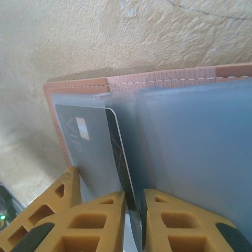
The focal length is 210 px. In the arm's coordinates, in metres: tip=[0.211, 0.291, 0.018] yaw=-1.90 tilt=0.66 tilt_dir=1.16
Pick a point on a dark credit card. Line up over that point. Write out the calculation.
Dark credit card: at (121, 168)
Where the gripper would land: (135, 199)
Gap right in the picture ≈ -0.005 m
Gap up in the picture ≈ 0.016 m
Picture right, in the arm's axes = (cos(yaw), sin(yaw)) = (cos(-1.90), sin(-1.90)) = (-0.323, -0.946)
Picture up, in the arm's axes = (-sin(yaw), cos(yaw)) = (0.946, -0.323)
Move = gap right · picture right + gap up · picture up = -0.005 · (-0.323, -0.946) + 0.016 · (0.946, -0.323) = (0.017, 0.000) m
Target = tip + move = (0.211, 0.291) + (0.017, 0.000) = (0.228, 0.291) m
Length of the move = √(0.017² + 0.000²) = 0.017 m
Already lined up (within 0.02 m)? 0.017 < 0.02, so yes
